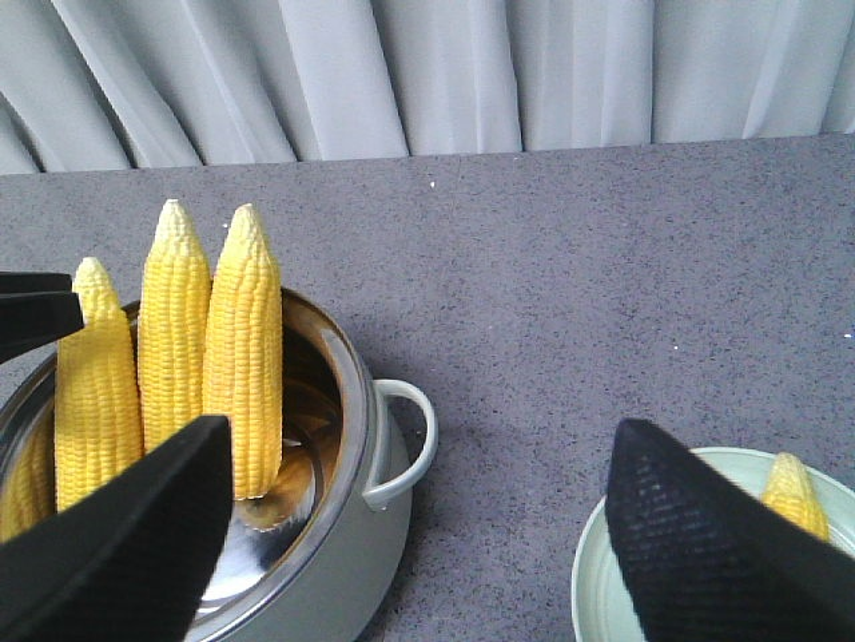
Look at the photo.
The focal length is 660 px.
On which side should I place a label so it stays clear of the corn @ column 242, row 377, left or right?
right

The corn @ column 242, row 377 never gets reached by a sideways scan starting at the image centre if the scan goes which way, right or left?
right

